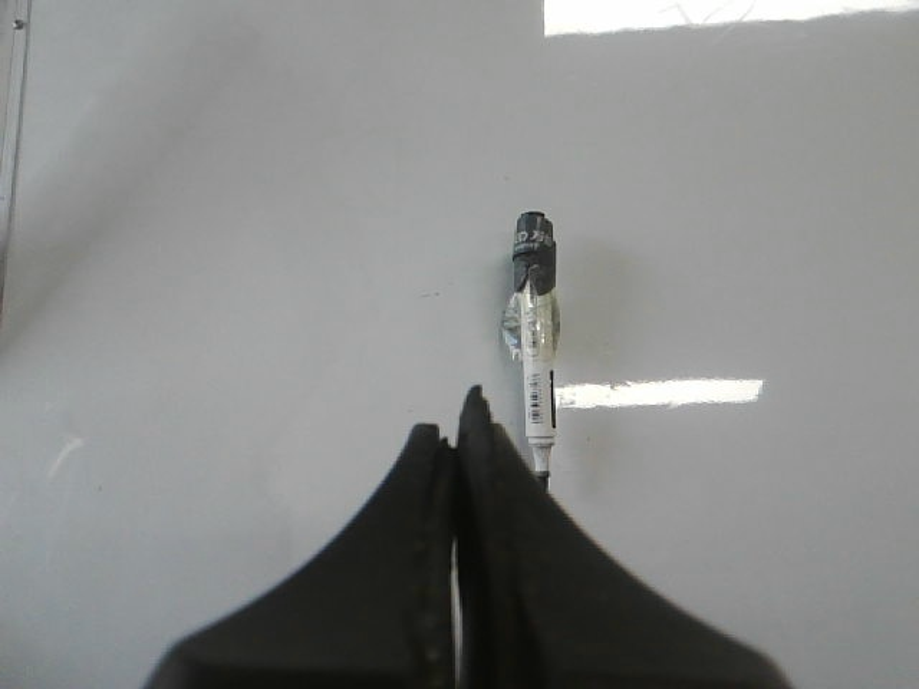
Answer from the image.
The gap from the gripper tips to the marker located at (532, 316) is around 235mm.
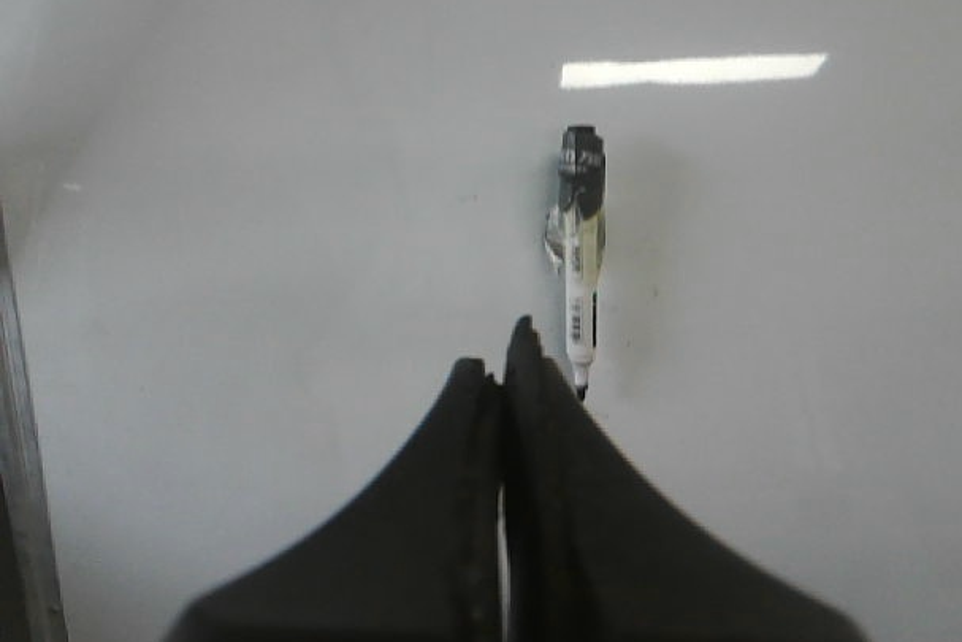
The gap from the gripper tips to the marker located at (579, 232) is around 244mm.
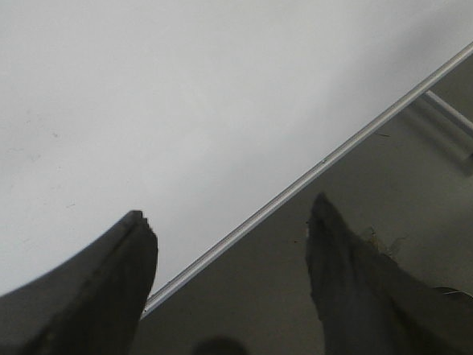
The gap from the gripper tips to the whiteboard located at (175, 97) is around 278mm.
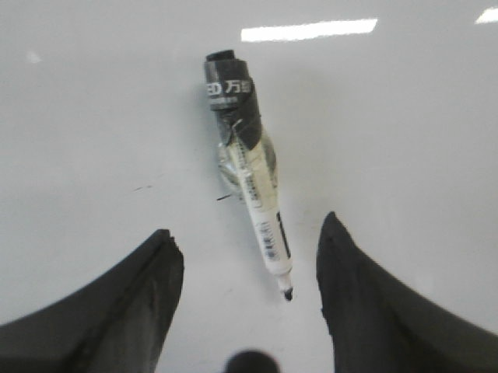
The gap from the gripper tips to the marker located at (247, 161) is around 70mm.
